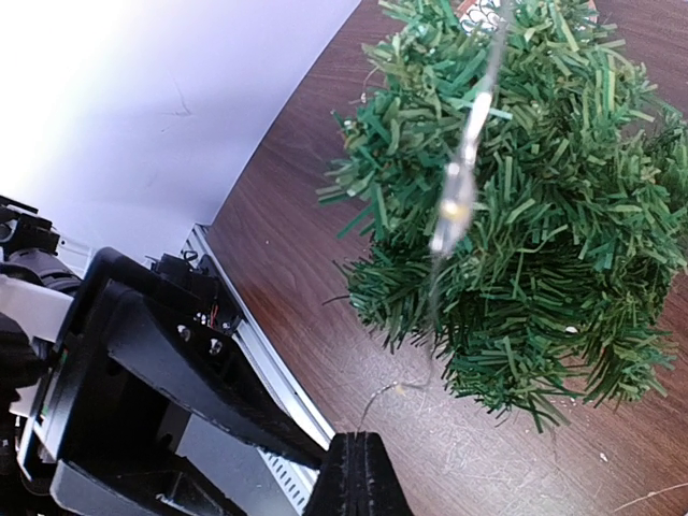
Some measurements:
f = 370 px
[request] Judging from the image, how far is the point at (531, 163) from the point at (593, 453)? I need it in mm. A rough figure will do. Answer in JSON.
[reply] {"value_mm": 283}
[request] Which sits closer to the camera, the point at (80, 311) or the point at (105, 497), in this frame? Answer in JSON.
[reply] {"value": "point at (105, 497)"}
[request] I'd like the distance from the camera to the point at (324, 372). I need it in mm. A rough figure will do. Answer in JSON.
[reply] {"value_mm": 434}
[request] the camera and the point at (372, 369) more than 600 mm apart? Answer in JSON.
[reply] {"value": false}
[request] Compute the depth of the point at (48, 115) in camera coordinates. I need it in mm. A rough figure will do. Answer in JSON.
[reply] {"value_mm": 463}
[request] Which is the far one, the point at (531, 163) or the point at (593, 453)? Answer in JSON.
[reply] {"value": "point at (593, 453)"}
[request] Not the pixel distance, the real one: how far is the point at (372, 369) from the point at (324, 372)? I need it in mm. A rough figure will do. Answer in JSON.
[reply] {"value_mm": 71}
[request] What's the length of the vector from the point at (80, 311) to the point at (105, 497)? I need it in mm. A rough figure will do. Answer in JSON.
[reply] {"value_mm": 63}
